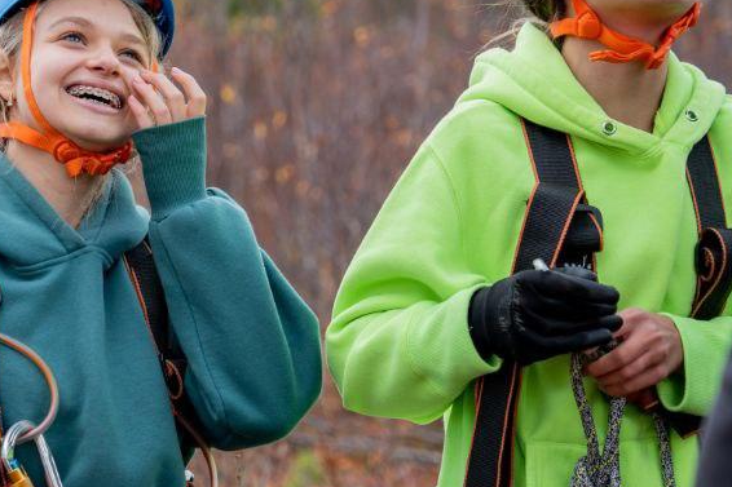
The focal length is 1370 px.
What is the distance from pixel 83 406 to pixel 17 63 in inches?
26.3

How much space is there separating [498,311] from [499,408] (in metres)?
0.22

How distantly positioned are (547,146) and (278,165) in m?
5.10

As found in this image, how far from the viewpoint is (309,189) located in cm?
696

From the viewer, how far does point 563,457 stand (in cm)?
234

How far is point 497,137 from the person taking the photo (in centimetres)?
241

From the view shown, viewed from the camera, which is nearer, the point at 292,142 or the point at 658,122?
the point at 658,122

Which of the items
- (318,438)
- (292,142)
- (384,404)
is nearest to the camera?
(384,404)

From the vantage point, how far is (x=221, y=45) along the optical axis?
8.32 meters

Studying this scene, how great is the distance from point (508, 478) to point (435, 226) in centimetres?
43

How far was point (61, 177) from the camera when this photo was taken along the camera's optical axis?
2.45 meters

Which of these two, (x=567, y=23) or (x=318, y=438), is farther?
(x=318, y=438)

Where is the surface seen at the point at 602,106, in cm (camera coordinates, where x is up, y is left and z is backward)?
(24, -41, -248)

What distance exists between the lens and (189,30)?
28.8 ft

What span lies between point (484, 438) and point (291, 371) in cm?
38

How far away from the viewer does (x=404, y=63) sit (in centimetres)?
816

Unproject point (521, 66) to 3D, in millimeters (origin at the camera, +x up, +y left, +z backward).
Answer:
(309, -269, -2443)

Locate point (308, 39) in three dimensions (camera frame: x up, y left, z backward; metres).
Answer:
(1.21, 0.34, -8.15)

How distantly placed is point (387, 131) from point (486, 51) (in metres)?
4.63

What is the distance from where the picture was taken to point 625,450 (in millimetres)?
2344

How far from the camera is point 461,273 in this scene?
237 centimetres

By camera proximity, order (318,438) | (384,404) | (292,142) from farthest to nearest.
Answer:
1. (292,142)
2. (318,438)
3. (384,404)

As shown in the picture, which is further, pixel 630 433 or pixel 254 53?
pixel 254 53
